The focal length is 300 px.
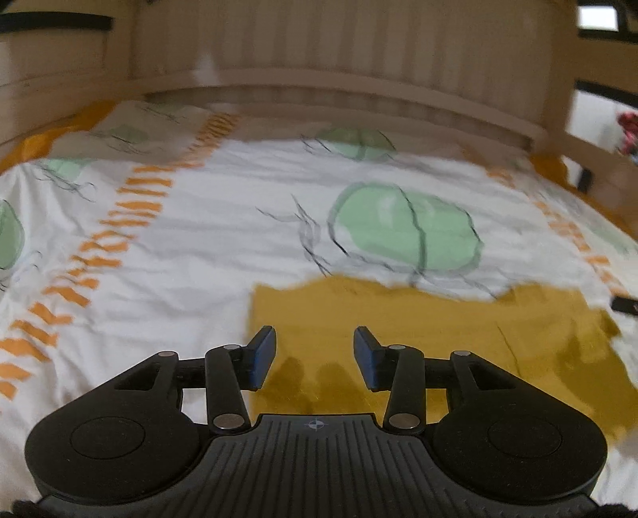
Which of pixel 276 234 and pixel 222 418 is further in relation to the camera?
pixel 276 234

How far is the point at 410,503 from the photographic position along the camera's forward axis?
3.8 centimetres

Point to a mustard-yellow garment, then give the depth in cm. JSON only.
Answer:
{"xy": [419, 331], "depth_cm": 25.8}

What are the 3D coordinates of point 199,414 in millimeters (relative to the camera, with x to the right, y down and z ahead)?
(-77, 100, 170)

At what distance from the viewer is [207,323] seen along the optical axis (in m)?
0.248

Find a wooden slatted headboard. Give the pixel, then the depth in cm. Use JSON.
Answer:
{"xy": [339, 52], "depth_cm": 91.0}

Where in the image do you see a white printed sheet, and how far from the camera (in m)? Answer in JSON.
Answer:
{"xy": [199, 239], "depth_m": 0.361}

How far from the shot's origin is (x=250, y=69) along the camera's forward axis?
911 millimetres

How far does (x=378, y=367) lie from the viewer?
0.104 meters

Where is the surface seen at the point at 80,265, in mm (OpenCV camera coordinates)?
(-302, -1, 295)

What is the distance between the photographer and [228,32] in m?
0.842

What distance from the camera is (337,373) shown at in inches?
8.59

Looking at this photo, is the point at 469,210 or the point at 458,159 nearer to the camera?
the point at 469,210

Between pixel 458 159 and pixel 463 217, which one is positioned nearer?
pixel 463 217

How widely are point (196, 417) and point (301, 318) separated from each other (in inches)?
5.08

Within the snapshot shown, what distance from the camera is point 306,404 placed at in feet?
0.634

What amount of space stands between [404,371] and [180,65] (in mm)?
1293

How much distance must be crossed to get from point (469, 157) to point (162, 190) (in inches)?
35.68

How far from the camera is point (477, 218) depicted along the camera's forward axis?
1.515 feet

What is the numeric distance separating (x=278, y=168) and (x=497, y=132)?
104.7 centimetres
